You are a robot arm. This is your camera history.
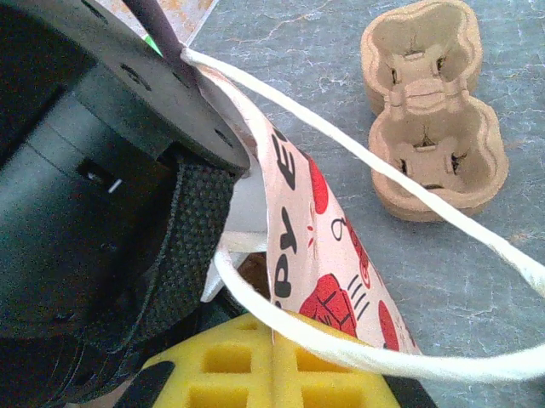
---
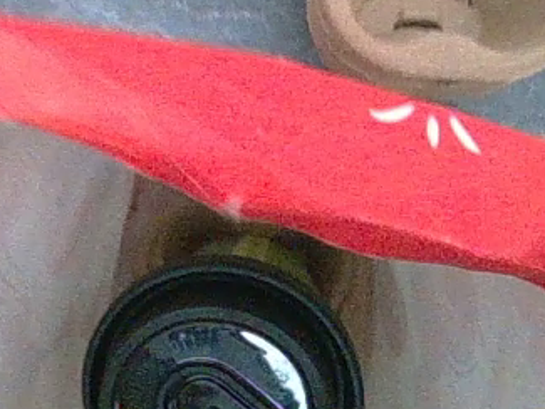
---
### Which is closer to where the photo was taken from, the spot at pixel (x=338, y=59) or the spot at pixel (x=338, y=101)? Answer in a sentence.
Of the spot at pixel (x=338, y=59) and the spot at pixel (x=338, y=101), nearest the camera position is the spot at pixel (x=338, y=101).

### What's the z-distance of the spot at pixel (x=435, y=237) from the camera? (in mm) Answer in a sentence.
Relative to the camera, the spot at pixel (x=435, y=237) sits at a depth of 97mm.

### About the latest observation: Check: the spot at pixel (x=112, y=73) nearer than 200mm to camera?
yes

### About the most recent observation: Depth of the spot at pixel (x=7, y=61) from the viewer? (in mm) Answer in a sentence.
The camera sees the spot at pixel (x=7, y=61) at a depth of 86mm.

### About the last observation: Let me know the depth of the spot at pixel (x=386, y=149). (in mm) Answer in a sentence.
The z-distance from the camera to the spot at pixel (x=386, y=149) is 102mm.

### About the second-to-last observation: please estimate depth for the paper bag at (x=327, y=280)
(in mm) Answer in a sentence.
The camera is separated from the paper bag at (x=327, y=280) by 120mm.

